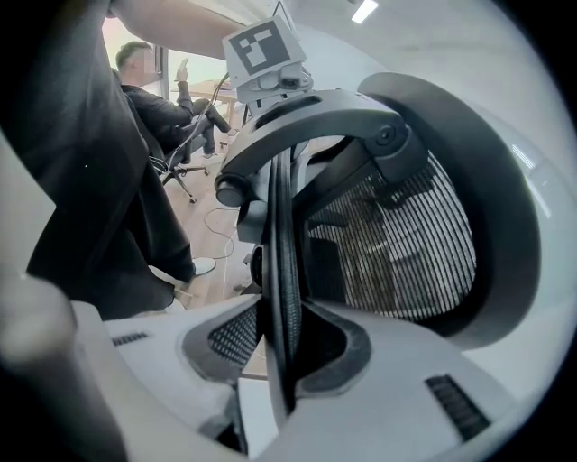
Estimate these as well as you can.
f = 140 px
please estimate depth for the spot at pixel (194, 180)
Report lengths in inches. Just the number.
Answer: 49.1
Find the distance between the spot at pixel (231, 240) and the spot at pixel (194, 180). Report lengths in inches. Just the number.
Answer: 32.1
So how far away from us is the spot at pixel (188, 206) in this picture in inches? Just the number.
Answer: 43.8
